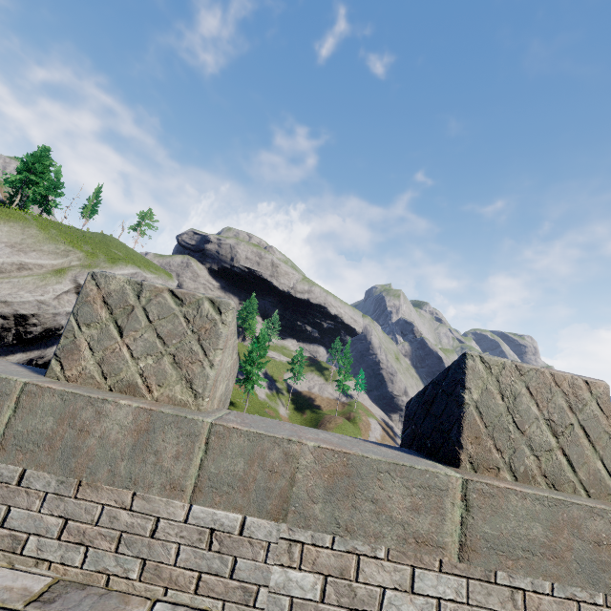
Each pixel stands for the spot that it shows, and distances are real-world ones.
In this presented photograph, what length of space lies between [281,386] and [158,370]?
70737 mm

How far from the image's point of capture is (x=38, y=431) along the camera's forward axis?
6.86ft

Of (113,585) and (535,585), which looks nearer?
(113,585)

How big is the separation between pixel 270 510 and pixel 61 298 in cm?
3830

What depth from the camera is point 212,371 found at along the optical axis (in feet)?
8.63

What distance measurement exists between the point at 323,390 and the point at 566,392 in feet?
246

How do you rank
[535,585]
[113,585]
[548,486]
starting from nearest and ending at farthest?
[113,585] → [535,585] → [548,486]

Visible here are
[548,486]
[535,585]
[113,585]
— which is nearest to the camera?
[113,585]

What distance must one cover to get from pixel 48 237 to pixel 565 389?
148ft

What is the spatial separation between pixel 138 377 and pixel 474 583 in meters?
2.86

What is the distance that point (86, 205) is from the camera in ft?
188

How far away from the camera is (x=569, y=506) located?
219cm

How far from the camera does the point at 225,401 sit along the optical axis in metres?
3.43

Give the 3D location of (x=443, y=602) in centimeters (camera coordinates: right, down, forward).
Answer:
(90, 195, 200)

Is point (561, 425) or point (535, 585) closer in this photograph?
point (535, 585)

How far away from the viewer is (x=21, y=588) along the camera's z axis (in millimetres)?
1752

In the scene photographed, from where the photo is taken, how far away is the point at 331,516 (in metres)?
2.07

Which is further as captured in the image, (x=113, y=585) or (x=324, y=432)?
(x=324, y=432)

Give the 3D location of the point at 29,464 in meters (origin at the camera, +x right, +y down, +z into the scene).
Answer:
(-1.84, 1.06, 2.04)

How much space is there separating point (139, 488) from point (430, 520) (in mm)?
1987

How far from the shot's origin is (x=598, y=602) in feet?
6.76

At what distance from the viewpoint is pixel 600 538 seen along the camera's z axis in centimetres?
215

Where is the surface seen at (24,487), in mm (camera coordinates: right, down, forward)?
(-1864, 1206, 2025)
